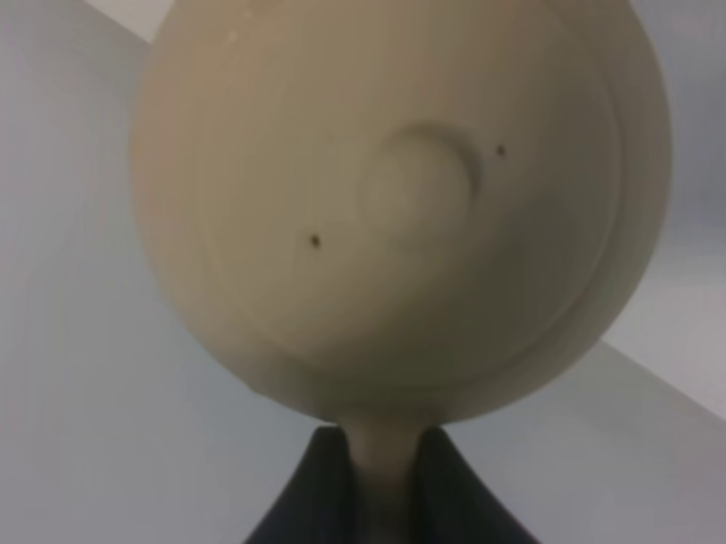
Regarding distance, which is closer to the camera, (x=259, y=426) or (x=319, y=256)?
(x=319, y=256)

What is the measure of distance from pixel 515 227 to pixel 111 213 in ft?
0.777

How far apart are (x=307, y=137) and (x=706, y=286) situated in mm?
164

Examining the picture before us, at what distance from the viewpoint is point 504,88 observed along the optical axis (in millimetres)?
99

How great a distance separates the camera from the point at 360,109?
0.323ft

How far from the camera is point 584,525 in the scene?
28.9cm

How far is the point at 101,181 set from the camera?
299mm

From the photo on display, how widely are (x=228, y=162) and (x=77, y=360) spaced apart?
22.9cm

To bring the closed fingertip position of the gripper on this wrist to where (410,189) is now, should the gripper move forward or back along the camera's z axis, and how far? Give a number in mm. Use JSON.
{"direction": "back", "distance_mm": 25}

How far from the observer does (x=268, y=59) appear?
0.100 metres

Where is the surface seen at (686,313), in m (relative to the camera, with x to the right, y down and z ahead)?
(0.105, 0.012, 0.229)

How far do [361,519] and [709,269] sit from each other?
154mm

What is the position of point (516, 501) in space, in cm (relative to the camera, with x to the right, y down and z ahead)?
(6.2, 9.4, 29.0)

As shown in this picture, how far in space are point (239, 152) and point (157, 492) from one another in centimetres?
23.6

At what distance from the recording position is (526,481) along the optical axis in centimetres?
29.0

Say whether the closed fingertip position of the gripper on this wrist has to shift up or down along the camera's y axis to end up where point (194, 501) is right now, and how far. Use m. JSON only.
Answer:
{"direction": "down", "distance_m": 0.066}

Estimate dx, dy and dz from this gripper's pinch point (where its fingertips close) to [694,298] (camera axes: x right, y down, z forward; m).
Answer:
(0.101, -0.023, 0.099)

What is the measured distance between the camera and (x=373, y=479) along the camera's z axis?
105 mm

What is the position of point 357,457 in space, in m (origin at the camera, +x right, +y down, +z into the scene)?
(-0.002, 0.028, 0.107)

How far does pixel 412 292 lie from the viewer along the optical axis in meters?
0.104

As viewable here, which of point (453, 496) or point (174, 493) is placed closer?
point (453, 496)

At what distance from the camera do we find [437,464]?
10.3 cm

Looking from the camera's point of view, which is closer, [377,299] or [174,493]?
[377,299]

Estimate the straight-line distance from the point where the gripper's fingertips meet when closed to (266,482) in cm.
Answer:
18.1

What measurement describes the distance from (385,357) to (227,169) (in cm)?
3.8
